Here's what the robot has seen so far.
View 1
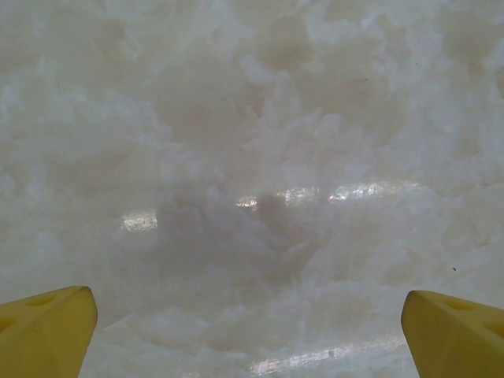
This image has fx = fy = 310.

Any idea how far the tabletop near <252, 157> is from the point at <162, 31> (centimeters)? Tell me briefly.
Just about 9.9 cm.
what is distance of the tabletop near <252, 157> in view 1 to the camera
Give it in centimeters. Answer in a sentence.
I'd estimate 20.6 cm.
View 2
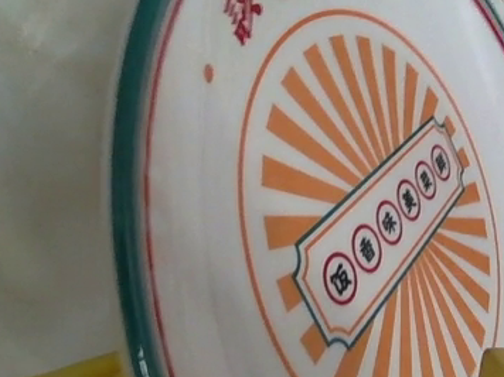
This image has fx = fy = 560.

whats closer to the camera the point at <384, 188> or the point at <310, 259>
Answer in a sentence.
The point at <310, 259> is closer to the camera.
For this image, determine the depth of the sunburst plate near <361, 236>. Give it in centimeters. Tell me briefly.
Close to 14.9 cm.
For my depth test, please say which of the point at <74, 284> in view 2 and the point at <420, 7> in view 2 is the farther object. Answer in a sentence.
The point at <420, 7> in view 2 is deeper.
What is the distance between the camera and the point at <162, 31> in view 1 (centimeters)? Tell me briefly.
Maybe 19.5 cm.
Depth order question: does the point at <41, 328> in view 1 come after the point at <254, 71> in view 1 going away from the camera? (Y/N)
N
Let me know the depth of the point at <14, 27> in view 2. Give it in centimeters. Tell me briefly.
Estimated at 13.7 cm.
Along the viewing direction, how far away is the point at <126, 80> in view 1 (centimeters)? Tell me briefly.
Around 19.5 cm.
